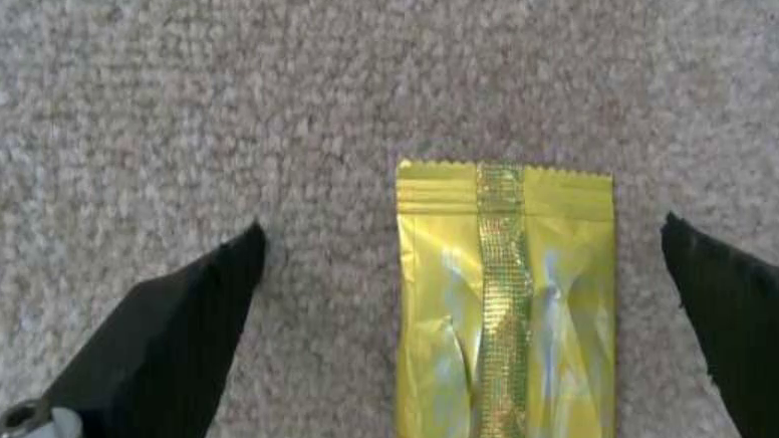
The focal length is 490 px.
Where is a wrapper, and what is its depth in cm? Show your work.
Pixel: (507, 346)
Edges: (398, 360), (613, 360)
Size in pixels = 613 - 398 = 215 px
Real size ≈ 5.8 cm
Depth = focal length * real size / size in pixels = 490 * 5.8 / 215 = 13.2 cm
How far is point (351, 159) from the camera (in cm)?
12.9
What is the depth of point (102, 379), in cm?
7.2
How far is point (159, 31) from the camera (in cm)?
12.3
